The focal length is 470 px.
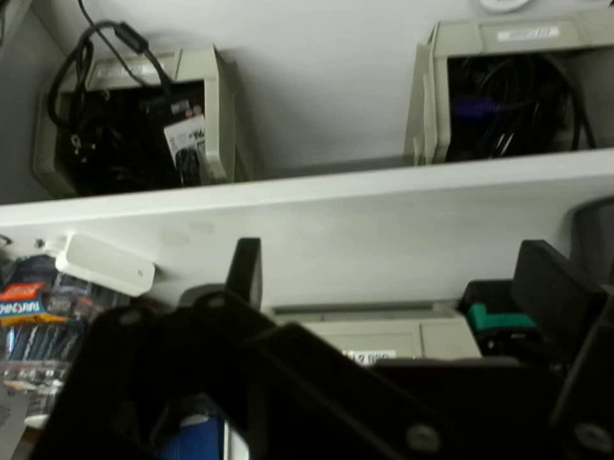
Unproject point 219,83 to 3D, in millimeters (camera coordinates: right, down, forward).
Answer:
(-101, -168, 538)

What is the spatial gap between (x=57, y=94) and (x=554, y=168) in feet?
1.750

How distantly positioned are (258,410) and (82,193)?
529 mm

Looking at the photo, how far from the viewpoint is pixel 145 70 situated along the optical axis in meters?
0.549

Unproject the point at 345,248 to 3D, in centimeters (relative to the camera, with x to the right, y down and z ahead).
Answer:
(3.1, 1.5, 38.3)

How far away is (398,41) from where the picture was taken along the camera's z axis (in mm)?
607

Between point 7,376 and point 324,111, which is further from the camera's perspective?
point 324,111

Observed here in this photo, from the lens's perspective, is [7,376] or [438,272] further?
[438,272]

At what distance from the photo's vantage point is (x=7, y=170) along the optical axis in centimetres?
48.5

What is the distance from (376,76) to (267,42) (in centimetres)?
15.7

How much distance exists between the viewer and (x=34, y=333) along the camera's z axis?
0.352 meters

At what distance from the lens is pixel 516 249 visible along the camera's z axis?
15.55 inches

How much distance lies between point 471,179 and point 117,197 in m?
0.253

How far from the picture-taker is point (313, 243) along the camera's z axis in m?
0.375

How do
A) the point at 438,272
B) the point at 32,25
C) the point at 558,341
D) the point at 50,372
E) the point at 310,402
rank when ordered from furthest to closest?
the point at 32,25, the point at 438,272, the point at 50,372, the point at 558,341, the point at 310,402

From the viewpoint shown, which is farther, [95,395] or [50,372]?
[50,372]

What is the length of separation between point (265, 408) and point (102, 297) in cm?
31.5

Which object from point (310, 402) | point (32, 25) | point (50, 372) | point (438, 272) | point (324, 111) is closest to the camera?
point (310, 402)

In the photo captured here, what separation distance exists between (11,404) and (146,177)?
26.7cm

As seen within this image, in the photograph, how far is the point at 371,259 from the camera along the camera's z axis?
15.88 inches

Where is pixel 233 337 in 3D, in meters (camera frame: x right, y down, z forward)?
(-0.016, 0.023, 0.099)

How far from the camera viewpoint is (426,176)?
0.319 m

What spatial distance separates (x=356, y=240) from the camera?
37.3cm
